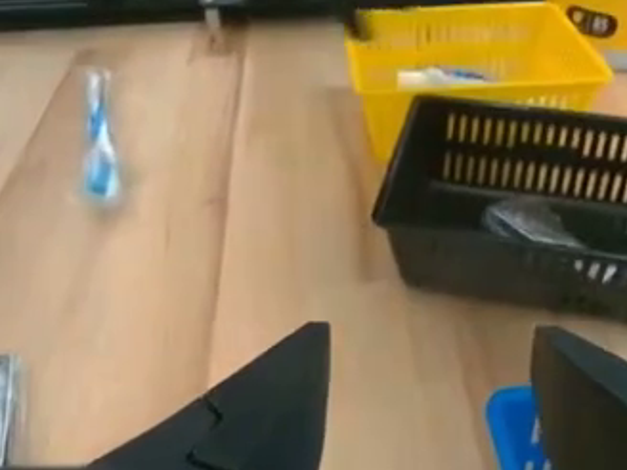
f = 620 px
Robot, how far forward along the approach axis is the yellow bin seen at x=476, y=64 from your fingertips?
Approx. 374 millimetres

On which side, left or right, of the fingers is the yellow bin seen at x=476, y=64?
Right

